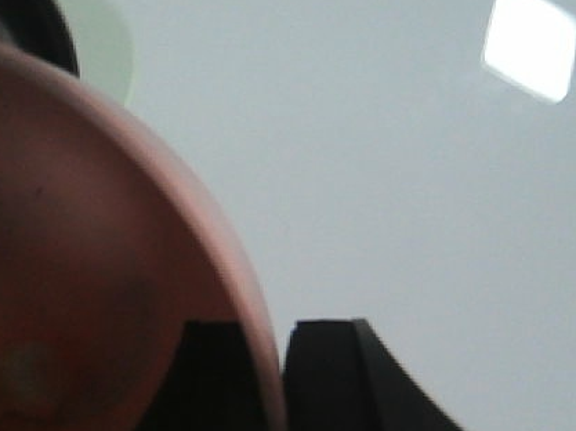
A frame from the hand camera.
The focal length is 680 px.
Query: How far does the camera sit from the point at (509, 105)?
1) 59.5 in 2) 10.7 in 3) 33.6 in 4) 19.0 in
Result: 4
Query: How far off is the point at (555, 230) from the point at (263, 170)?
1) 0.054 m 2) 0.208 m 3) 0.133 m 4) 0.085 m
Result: 2
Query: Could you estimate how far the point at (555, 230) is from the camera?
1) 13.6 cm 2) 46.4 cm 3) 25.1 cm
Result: 2
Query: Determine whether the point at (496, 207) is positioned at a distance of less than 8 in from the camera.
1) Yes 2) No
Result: 2
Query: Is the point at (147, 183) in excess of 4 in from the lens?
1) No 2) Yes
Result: 2
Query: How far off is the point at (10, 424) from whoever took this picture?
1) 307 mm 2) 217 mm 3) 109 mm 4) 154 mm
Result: 4
